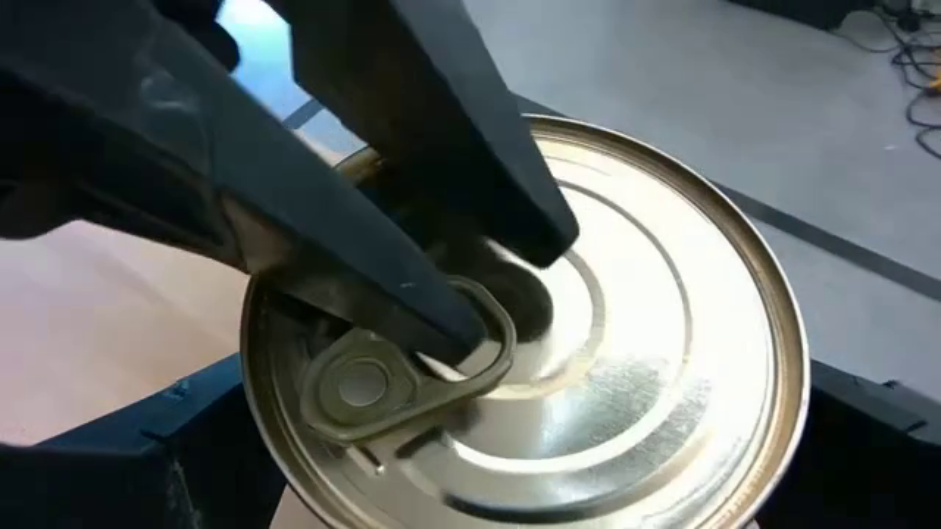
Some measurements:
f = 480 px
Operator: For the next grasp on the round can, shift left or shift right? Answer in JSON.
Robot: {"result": "right"}
